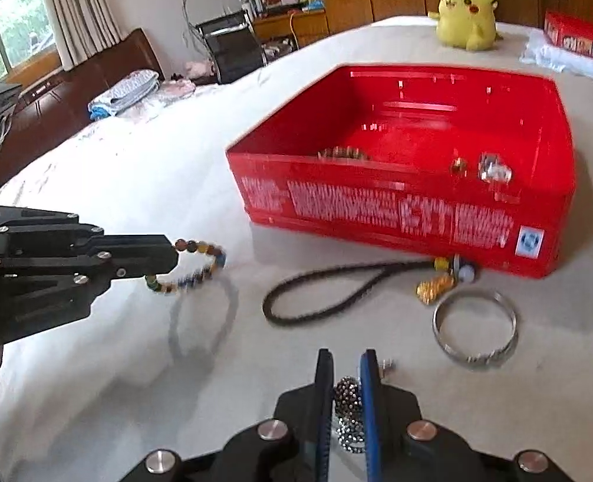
### Which is the far one, pixel column 295, row 212 or pixel column 493, row 420? Answer in JSON.
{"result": "pixel column 295, row 212"}

### Could you check which is nearer to the camera, pixel column 586, row 366 or pixel column 556, row 252? Answer in JSON.
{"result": "pixel column 586, row 366"}

### By what amount is pixel column 554, row 25 deeper than pixel column 540, row 126? Use millimetres. Answer in JSON.
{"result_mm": 194}

